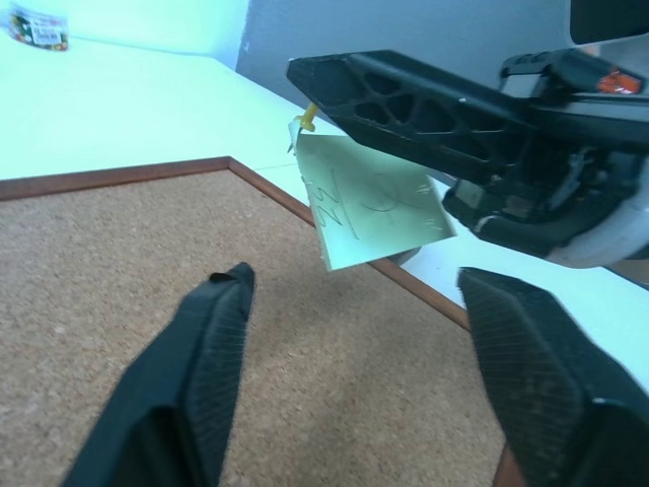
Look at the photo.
Which object lies further away from the lens, the spot at <384, 281> or the spot at <490, 356>? -> the spot at <384, 281>
camera-to-spot at <408, 409> minus camera-to-yellow pushpin seen at <307, 115>, in inches? Write none for anything that's not in the picture. -> 1.6 in
At which pixel can you see a green note, and how far away, in inches? Write none for anything that's not in the picture. -> <369, 204>, 5.8 in
I need to know which is nearer the camera, the spot at <419, 433> or the spot at <203, 178>. -> the spot at <419, 433>
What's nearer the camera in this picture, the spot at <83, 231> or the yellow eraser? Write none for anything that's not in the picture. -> none
